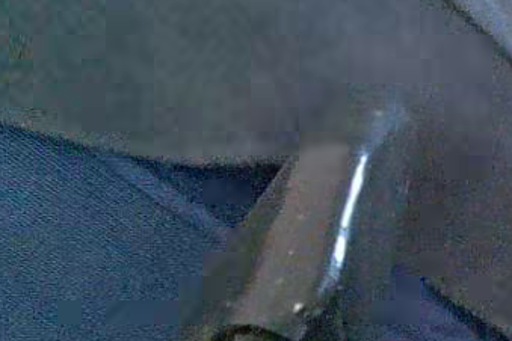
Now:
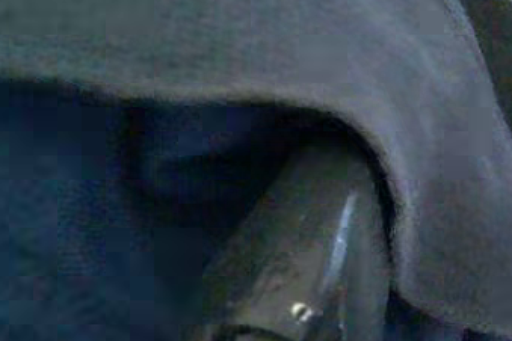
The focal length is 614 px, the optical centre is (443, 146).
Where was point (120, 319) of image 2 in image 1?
hidden
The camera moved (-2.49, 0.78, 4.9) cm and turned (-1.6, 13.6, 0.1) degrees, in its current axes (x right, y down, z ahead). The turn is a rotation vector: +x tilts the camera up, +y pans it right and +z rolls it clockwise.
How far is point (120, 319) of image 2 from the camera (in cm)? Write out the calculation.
Same point in image 1: hidden, so can't triangulate
Estimated depth ~ 8.9 cm
